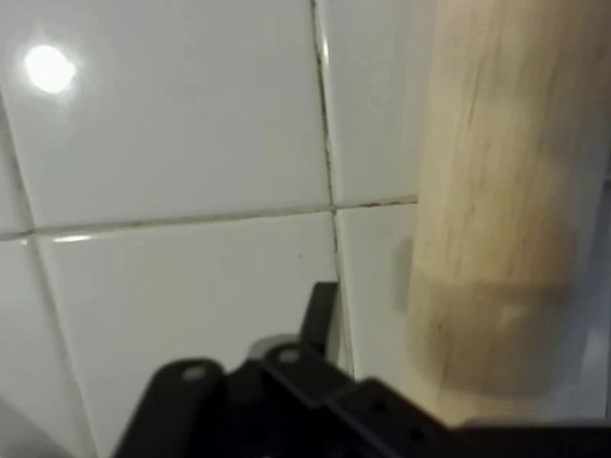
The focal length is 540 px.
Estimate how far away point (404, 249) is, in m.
0.210
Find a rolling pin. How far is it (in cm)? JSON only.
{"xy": [510, 160], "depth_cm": 14.9}
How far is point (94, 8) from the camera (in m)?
0.179
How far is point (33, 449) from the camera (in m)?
0.223
